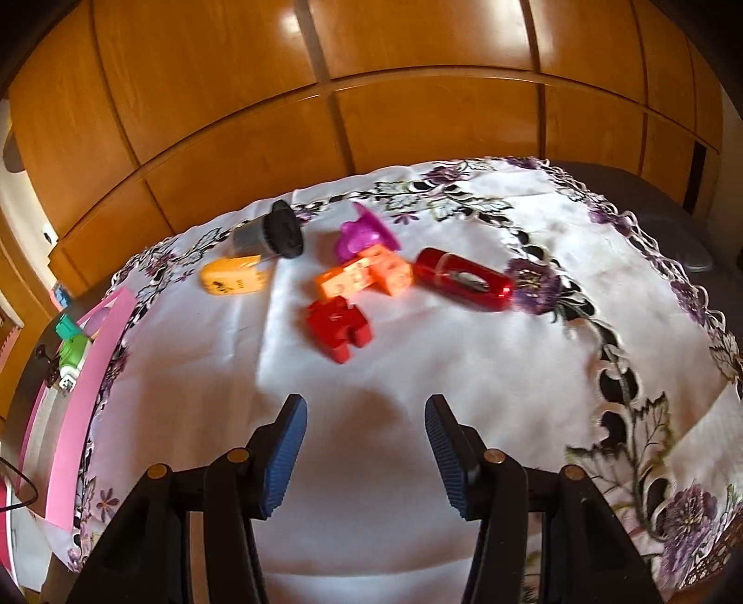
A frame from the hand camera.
Question: For this image, determine the depth of the red lighter-like case. (Unit: centimeters)
Answer: About 18.3 cm.

Question: How wide do my fingers need to spread to hold the red lighter-like case? (Unit: centimeters)
Answer: About 2.5 cm.

